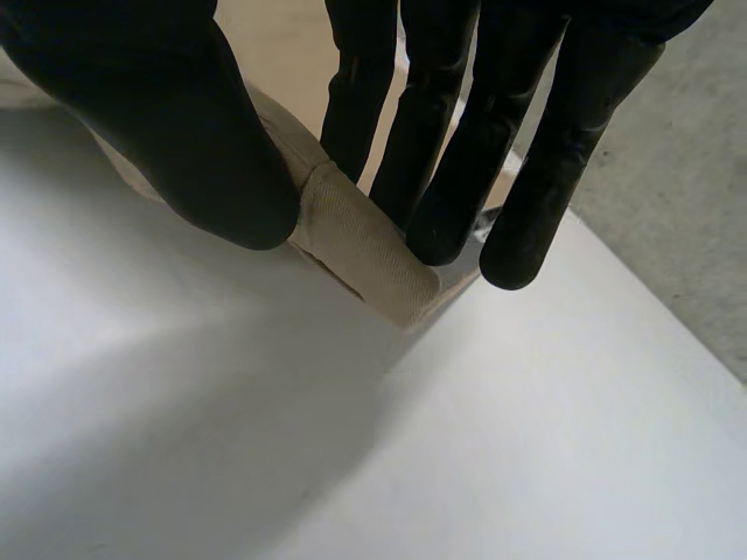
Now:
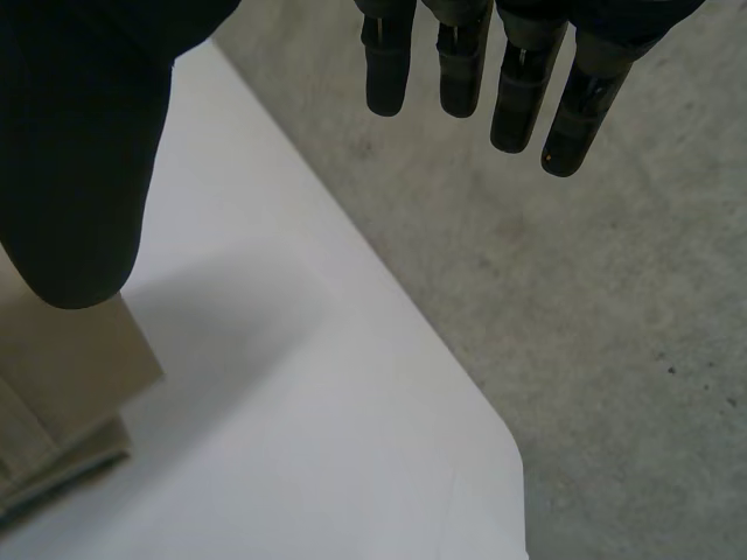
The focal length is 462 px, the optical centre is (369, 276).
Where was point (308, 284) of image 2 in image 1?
[569, 277]
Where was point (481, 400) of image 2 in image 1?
out of view
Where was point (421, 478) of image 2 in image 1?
[723, 475]
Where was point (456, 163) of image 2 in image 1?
[712, 154]
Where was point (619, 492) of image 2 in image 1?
out of view
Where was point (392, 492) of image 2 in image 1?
[695, 477]
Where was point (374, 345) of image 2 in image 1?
[639, 339]
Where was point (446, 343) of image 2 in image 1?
[712, 352]
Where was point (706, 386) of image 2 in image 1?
out of view
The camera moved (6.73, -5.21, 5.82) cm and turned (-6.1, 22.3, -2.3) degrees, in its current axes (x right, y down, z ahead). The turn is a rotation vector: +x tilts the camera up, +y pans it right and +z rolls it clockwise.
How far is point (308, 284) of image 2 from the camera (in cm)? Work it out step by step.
Same point in image 1: (569, 277)
Lens distortion: small
Corrected for the turn = (569, 277) rotated by (6.1, -22.3, 2.3) degrees = (379, 233)
Parallax in x = 379 - 308 = 71 px
Pixels from centre = 379 - 369 = 10 px
Depth = (focal length · move right - pixels from centre · move ahead) / parallax = (462 · 6.73 - 10 · 5.82) / 71 = (3109.26 - 58.2) / 71 = 3051.06 / 71 = 43.0 cm
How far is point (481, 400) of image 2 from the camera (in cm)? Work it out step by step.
Same point in image 1: out of view, so can't triangulate
Depth by eye ≈ 60.4 cm
